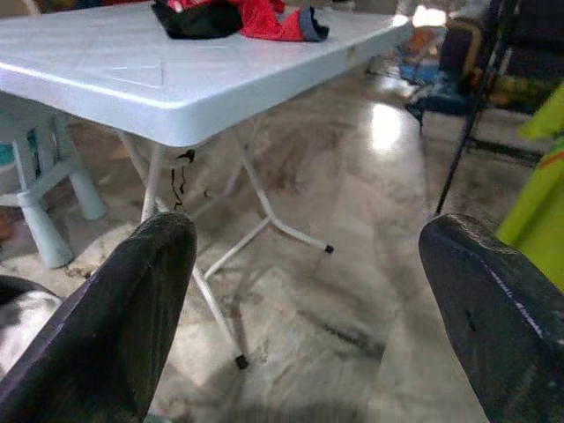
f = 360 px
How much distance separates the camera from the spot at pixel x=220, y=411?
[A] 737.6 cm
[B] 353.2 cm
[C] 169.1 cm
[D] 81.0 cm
[D] 81.0 cm
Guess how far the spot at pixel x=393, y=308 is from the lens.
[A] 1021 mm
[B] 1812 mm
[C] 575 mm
[A] 1021 mm
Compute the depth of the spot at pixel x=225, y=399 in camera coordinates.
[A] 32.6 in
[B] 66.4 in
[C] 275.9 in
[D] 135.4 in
[A] 32.6 in
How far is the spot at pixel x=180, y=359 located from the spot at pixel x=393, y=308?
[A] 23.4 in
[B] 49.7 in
[A] 23.4 in
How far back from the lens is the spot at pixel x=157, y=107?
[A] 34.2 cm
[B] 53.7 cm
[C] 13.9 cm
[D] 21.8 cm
[A] 34.2 cm
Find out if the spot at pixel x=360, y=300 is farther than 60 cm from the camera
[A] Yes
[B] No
[A] Yes
